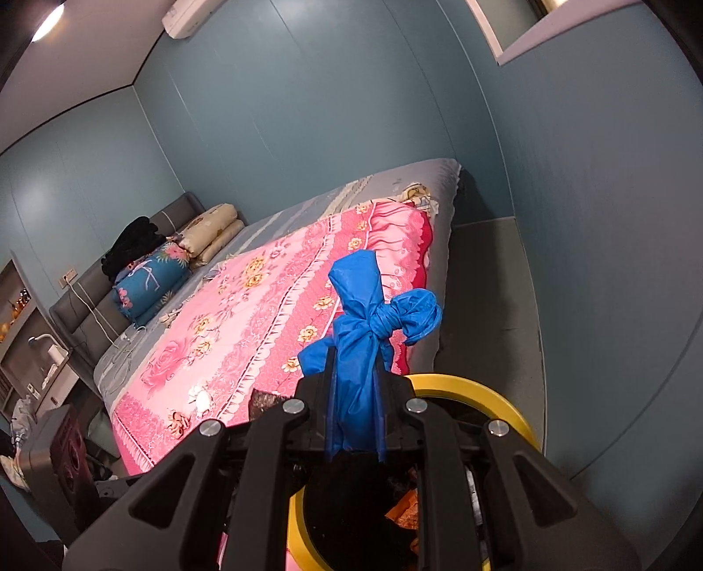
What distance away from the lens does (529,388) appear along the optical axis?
66.0 cm

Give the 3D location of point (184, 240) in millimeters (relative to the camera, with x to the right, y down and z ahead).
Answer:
(-1253, -332, 1710)

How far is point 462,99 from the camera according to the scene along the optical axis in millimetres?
1095

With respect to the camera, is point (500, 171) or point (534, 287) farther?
point (500, 171)

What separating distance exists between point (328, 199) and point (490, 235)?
3.203ft

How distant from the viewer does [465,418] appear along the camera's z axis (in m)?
0.264

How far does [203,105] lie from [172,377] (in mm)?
2084

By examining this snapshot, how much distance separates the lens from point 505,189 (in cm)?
132.8

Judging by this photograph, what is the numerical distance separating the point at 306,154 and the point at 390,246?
4.300 ft

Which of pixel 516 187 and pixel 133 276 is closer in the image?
pixel 516 187

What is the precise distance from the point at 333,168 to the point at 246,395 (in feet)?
5.070

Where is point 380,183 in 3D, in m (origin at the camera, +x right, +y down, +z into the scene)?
(0.143, -0.531, 1.338)

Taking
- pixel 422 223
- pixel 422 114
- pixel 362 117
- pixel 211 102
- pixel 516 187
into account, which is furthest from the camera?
pixel 211 102

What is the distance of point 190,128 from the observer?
178.1 centimetres

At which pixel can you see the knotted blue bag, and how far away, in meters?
(365,316), 0.126 meters

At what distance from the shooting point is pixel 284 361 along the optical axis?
538 millimetres

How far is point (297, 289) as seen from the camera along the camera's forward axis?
74.4cm

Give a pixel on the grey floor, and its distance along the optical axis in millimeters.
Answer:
(487, 307), 1009 millimeters

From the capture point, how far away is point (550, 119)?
27.8 cm
